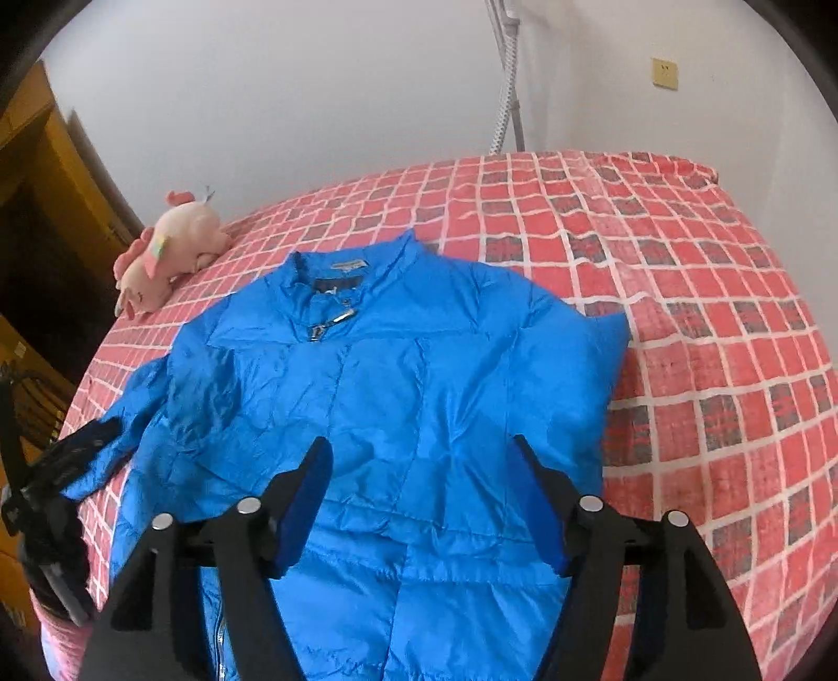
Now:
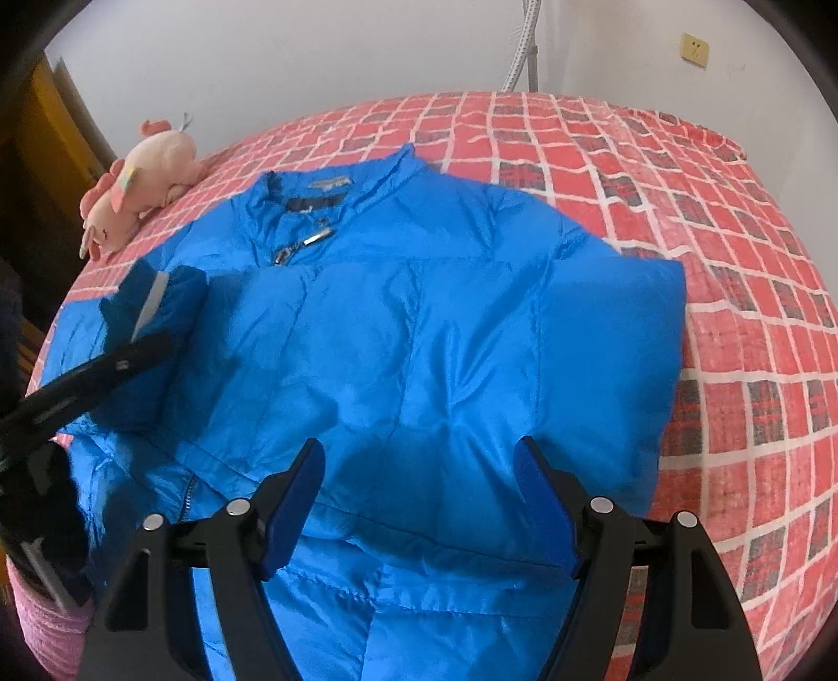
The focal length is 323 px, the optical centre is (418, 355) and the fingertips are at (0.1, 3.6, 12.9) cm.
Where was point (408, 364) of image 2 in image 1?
[420, 414]
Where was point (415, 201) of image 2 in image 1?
[417, 284]
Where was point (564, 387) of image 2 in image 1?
[527, 424]
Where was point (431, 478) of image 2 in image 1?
[439, 490]
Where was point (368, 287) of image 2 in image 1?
[389, 360]
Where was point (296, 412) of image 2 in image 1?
[343, 451]
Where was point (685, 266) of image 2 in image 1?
[638, 313]
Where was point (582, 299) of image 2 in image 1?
[539, 359]
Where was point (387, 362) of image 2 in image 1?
[406, 415]
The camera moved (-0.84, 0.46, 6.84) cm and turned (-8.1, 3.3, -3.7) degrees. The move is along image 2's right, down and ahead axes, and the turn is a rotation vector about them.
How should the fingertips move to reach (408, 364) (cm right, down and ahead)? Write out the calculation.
In image 1: (420, 414)
Lens distortion: small
Without the rotation = (420, 414) rotated by (8.1, -3.3, 3.7) degrees = (399, 367)
Shift in x = 399 - 408 = -9 px, too small to triangulate
Estimated depth ~ 15.4 cm
Right of the camera = (x - centre x) * depth / focal length = (408 - 418) * 15.4 / 323 = -0.5 cm
Down from the camera = (y - centre y) * depth / focal length = (364 - 355) * 15.4 / 323 = 0.4 cm
From the fingertips = (right, down, depth) - fingertips = (-0.5, 0.4, 15.4) - (0.1, 3.6, 12.9) = (-0.6, -3.2, 2.5) cm
Between the fingers? no
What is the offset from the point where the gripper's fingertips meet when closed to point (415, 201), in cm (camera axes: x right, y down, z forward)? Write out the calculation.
In image 1: (417, 284)
Lens distortion: too large to triangulate
Estimated depth ~ 21.2 cm
Right of the camera ~ -0.3 cm
Down from the camera ~ -11.0 cm
From the fingertips = (right, down, depth) - fingertips = (-0.3, -11.0, 21.2) - (0.1, 3.6, 12.9) = (-0.4, -14.6, 8.3) cm
Between the fingers? no
